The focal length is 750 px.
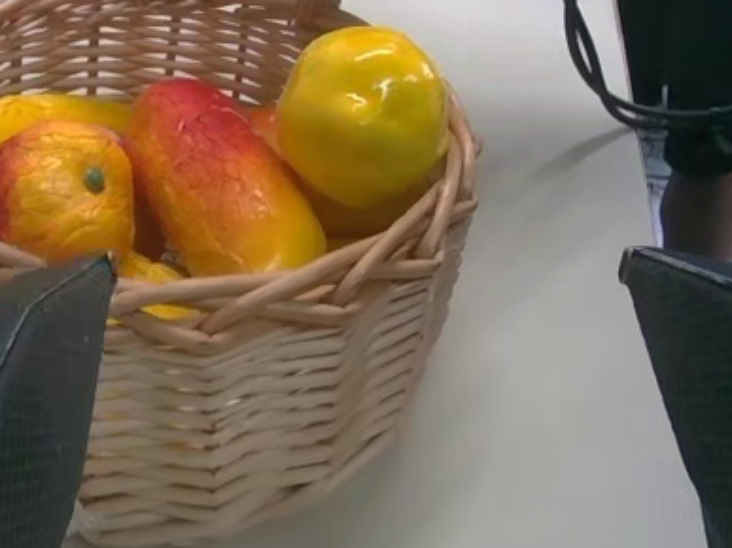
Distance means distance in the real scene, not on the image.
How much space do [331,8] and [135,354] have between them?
18.1cm

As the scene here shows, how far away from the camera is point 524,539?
0.24m

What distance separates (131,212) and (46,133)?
36 mm

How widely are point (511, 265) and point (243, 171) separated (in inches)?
6.21

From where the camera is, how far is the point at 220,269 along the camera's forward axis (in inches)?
8.60

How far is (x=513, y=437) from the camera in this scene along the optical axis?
0.27 metres

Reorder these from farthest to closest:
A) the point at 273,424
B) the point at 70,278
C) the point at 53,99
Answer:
the point at 53,99, the point at 273,424, the point at 70,278

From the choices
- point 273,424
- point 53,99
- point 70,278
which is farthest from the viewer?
point 53,99

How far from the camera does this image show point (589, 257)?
1.178 feet

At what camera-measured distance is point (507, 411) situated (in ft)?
0.92

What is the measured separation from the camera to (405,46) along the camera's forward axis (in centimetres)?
22.8

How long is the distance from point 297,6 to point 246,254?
0.13m

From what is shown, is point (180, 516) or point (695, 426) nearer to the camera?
point (695, 426)

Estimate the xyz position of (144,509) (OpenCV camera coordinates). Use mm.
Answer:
(-60, 64, 202)

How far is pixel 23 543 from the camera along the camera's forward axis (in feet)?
0.22

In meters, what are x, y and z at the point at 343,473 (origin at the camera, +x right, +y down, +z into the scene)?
(-0.007, 0.058, 0.223)

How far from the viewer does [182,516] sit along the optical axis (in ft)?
0.68

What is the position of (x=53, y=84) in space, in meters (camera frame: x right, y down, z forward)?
(-0.122, -0.074, 0.277)

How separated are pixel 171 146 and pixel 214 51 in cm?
9.2

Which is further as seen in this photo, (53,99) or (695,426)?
(53,99)

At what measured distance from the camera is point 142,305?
0.15 meters

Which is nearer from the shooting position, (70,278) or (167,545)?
(70,278)

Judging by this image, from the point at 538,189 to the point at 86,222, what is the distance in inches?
9.97
